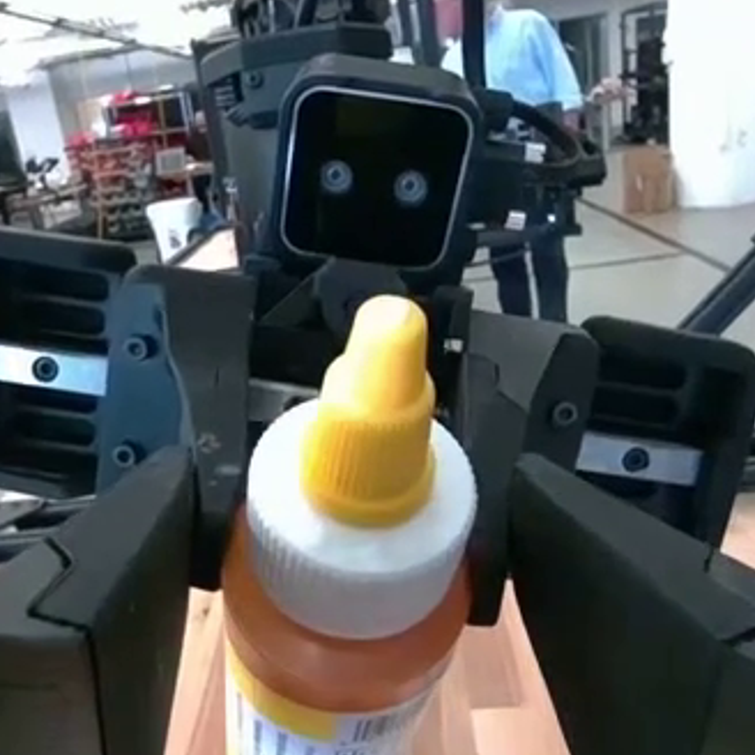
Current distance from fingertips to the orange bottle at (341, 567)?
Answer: Roughly 28mm
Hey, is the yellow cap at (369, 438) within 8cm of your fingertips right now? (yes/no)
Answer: Yes
